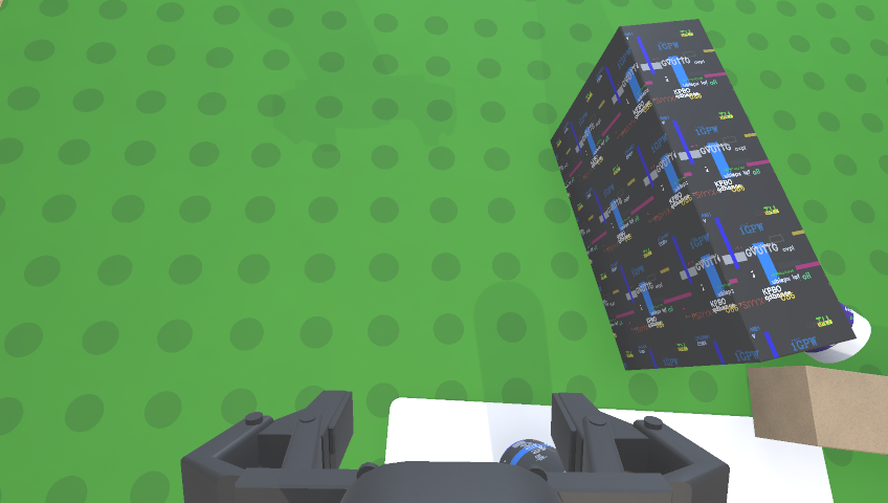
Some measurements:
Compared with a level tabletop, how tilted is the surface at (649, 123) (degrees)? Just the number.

90

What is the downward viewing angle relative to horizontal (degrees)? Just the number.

71

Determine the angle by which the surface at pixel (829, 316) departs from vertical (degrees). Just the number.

90

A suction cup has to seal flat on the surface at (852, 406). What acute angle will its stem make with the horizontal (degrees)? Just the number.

90

